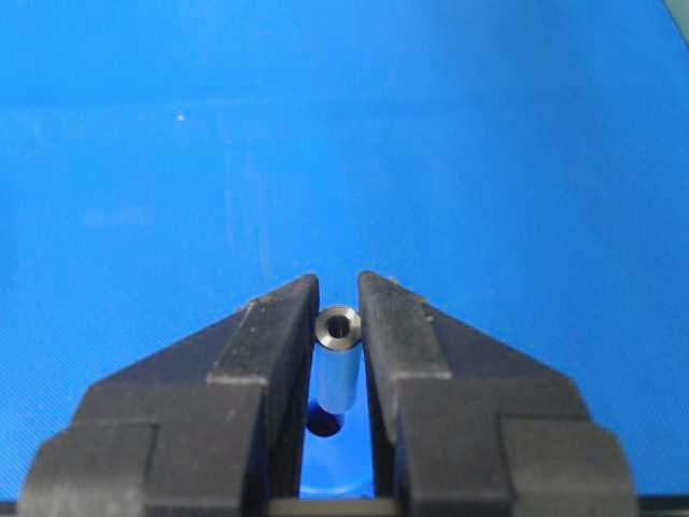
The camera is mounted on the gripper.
I want to know how far point (67, 195) is from the camera. (in m) Answer: Close to 0.309 m.
From this vantage point, how far off is point (81, 438), in m? Answer: About 0.080 m from the camera.
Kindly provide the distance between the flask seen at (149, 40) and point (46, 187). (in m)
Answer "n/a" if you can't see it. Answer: n/a
Can you see the shaft? Reply YES or NO. Answer: YES.
